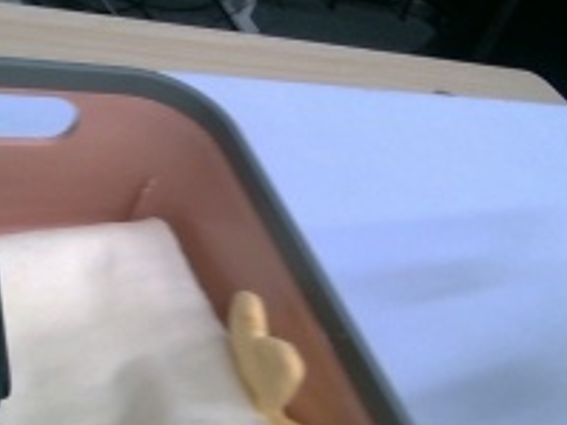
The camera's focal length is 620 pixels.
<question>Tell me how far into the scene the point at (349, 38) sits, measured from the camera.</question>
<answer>91.7 in, roughly.</answer>
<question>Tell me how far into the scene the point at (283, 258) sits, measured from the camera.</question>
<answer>8.9 in, roughly.</answer>
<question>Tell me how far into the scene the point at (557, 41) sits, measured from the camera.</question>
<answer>63.2 in, roughly.</answer>
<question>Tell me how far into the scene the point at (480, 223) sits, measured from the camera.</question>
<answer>18.5 in, roughly.</answer>
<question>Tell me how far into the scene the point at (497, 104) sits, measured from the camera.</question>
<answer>25.5 in, roughly.</answer>
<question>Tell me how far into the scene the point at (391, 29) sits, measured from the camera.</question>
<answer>101.3 in, roughly.</answer>
